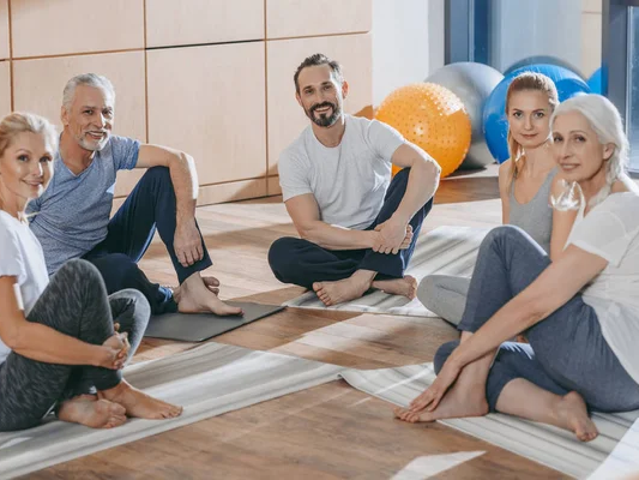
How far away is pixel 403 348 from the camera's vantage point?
3430mm

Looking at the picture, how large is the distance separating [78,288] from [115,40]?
3042 mm

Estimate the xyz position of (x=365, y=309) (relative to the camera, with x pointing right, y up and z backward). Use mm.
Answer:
(152, -230, -3872)

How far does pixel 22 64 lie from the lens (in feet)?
16.7

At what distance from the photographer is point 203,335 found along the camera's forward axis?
358 cm

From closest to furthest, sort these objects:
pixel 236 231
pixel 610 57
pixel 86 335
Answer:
1. pixel 86 335
2. pixel 236 231
3. pixel 610 57

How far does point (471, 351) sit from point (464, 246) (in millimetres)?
2097

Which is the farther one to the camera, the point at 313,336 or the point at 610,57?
the point at 610,57

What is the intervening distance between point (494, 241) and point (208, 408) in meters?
0.84

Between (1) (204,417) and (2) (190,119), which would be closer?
(1) (204,417)

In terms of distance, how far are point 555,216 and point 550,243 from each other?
0.13 m

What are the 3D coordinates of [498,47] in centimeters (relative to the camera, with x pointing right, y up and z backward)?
(111, 120, -726)

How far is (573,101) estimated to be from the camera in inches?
105

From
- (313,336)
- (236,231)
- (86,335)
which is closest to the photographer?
(86,335)

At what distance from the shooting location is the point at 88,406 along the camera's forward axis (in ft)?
9.09

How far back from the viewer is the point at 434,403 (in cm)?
279

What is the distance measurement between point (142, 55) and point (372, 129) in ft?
6.06

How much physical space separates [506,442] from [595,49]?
4.35 metres

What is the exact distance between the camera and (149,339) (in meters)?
3.59

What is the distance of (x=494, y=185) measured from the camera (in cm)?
618

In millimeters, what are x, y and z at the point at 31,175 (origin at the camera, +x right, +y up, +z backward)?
(-651, 145, -2620)

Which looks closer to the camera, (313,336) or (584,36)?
(313,336)

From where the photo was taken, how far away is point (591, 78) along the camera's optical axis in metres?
6.51
